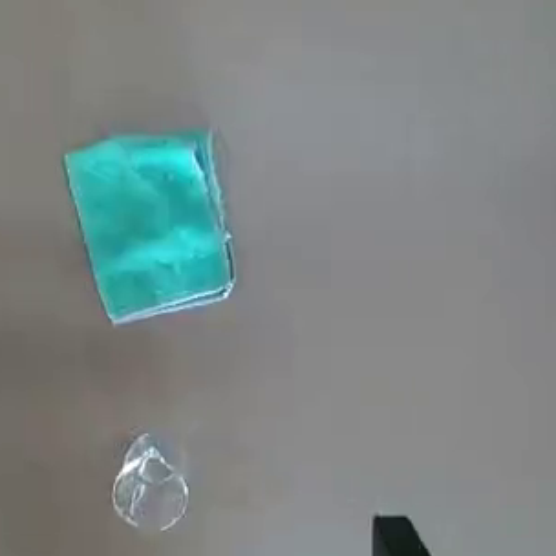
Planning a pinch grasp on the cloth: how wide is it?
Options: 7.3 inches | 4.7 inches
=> 4.7 inches
